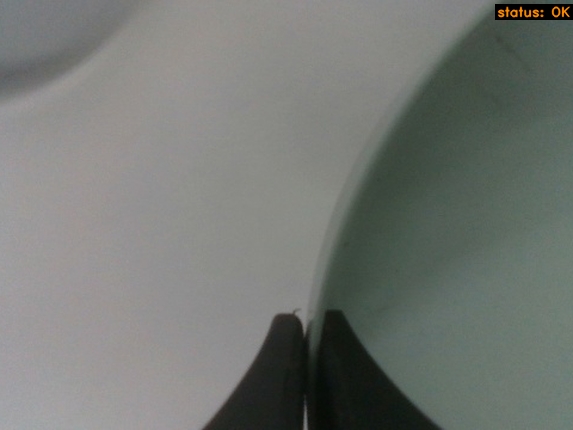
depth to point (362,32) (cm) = 28
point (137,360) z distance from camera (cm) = 27
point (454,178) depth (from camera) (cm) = 14
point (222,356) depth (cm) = 28
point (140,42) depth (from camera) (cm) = 27
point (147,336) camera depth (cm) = 27
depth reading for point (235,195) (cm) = 27
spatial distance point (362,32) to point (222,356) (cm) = 18
